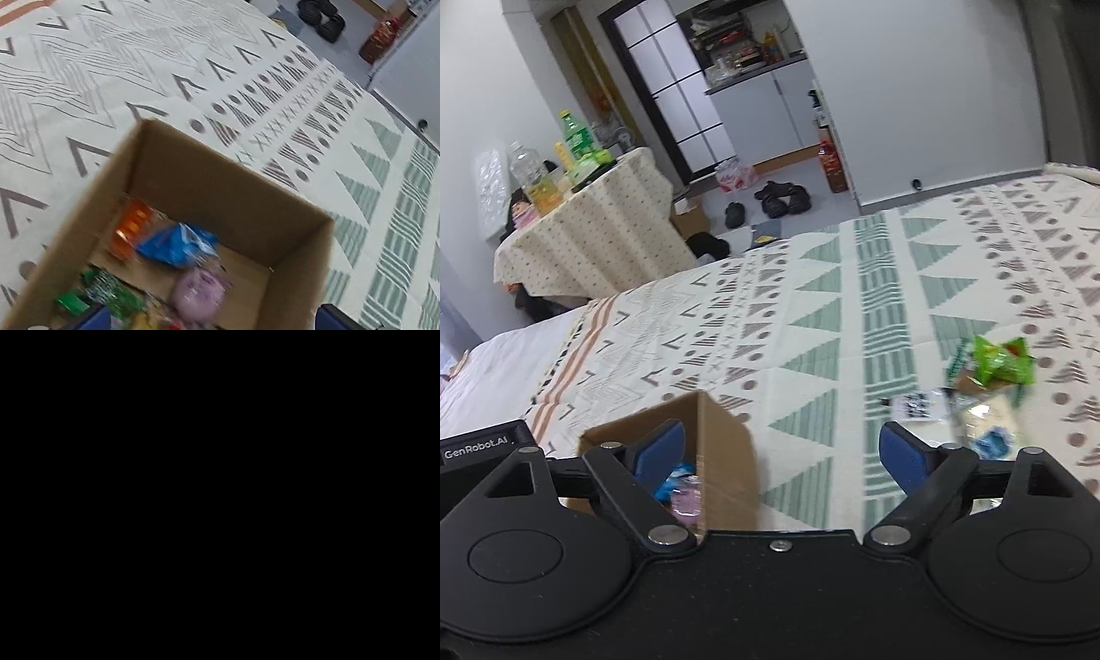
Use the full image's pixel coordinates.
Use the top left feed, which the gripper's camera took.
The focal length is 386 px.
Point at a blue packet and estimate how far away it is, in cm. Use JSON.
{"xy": [177, 243], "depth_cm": 27.3}
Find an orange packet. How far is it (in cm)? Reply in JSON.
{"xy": [133, 228], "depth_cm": 27.1}
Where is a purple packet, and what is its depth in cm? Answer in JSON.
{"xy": [200, 295], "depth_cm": 25.9}
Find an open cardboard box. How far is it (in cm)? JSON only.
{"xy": [300, 287], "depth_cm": 25.4}
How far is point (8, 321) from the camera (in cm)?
15.9
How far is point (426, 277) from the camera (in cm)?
42.6
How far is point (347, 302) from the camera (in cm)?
35.8
